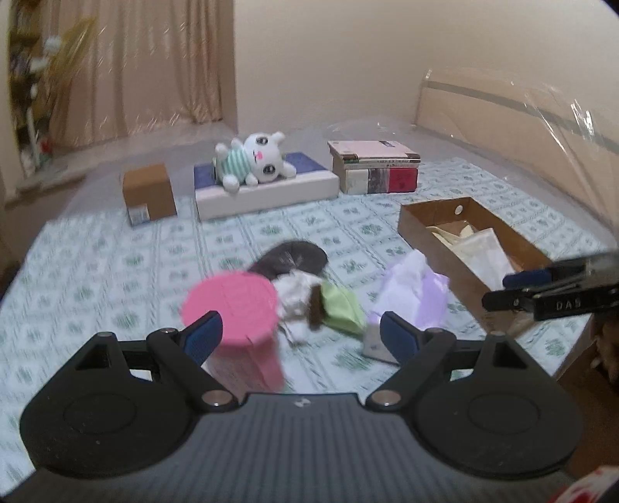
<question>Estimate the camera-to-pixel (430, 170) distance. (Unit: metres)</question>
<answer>0.96m</answer>
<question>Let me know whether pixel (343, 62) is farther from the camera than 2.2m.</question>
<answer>nope</answer>
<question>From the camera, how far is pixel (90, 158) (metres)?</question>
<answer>1.30m</answer>
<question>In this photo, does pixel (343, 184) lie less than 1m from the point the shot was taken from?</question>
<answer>yep</answer>
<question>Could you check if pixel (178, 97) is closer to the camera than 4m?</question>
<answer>yep</answer>
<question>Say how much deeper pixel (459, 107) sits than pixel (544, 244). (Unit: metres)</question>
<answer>0.84m</answer>
